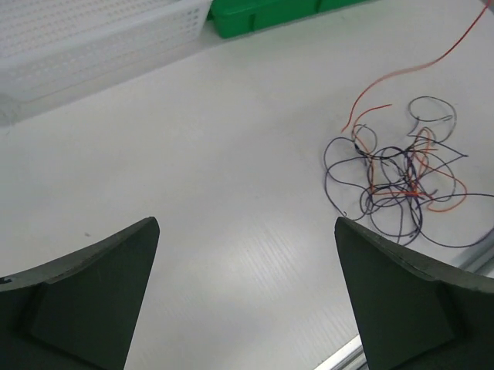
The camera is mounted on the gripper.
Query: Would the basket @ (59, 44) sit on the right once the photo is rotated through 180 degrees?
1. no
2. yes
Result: 2
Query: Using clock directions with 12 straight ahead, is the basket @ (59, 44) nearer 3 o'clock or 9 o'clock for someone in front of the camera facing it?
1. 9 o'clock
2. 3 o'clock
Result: 2
